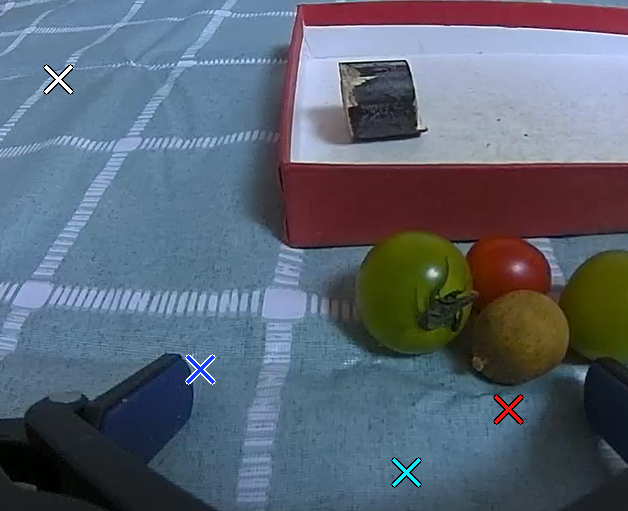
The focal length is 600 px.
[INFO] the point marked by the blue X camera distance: 16.5 centimetres
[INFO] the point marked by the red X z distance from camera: 14.5 centimetres
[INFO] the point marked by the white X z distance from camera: 35.1 centimetres
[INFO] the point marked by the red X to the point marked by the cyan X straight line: 3.3 centimetres
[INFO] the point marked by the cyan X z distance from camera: 13.3 centimetres
